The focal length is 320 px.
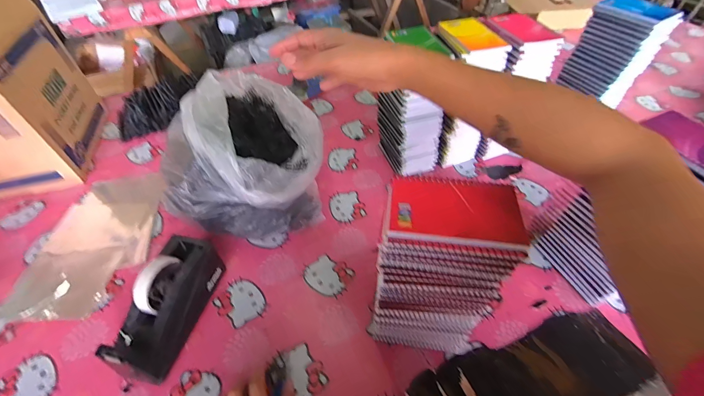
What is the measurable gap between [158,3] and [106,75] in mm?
527

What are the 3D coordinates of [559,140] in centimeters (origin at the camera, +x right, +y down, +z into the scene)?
(19.1, -5.2, 29.5)

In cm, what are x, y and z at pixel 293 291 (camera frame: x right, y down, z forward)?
(-10.4, 16.7, 57.5)

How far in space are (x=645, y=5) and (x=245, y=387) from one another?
1.013m

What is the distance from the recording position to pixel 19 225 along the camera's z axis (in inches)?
26.98

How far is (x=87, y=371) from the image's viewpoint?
19.44 inches

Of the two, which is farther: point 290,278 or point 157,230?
point 157,230

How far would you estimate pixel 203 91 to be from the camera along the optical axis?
64.1cm

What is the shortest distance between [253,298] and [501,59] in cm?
61.8

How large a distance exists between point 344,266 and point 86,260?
48.8 centimetres

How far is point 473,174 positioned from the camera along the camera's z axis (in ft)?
2.526

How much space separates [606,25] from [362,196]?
26.59 inches

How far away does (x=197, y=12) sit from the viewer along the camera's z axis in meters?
1.764

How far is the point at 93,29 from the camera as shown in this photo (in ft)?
5.363

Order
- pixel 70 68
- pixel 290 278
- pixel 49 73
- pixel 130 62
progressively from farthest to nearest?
1. pixel 130 62
2. pixel 70 68
3. pixel 49 73
4. pixel 290 278

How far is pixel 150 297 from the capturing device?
0.475 meters

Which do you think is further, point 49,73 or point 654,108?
point 654,108

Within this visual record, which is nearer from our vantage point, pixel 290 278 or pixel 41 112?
pixel 290 278

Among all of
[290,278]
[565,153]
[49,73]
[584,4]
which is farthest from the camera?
[584,4]

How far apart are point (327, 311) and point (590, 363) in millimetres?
424

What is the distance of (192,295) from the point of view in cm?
52.1

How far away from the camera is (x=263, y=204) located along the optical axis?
1.759 ft

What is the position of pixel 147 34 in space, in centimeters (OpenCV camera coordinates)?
(-112.1, -89.4, 175.5)
